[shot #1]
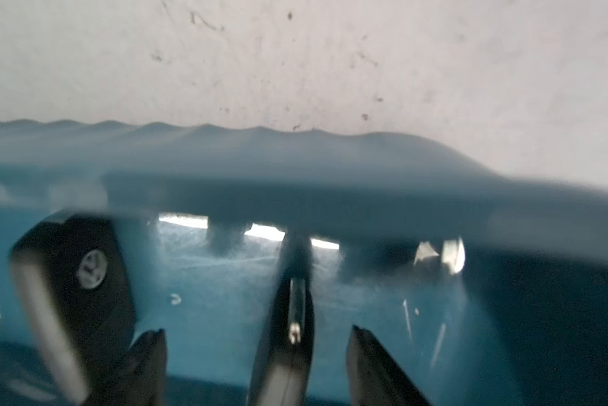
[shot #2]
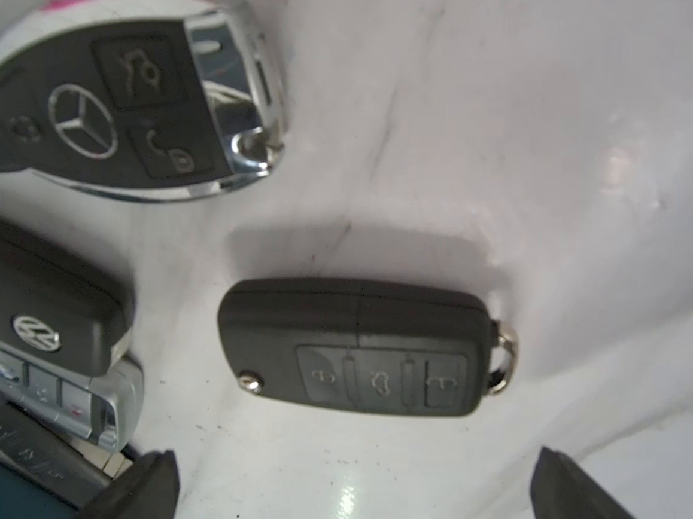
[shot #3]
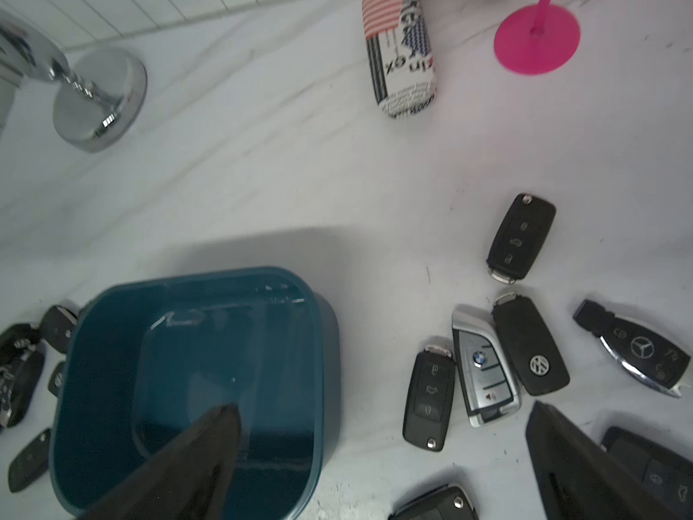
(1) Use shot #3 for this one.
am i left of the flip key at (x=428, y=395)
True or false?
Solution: true
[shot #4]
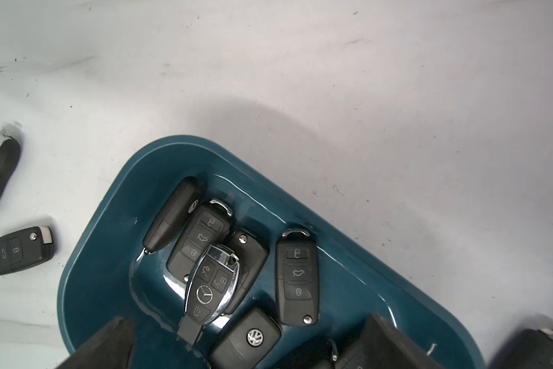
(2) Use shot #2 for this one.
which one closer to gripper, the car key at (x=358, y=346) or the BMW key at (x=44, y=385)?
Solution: car key
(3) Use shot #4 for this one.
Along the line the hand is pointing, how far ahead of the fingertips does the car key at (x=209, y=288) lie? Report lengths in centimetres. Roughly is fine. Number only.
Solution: 7
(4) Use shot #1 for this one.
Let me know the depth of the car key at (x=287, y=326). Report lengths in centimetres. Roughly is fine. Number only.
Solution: 9
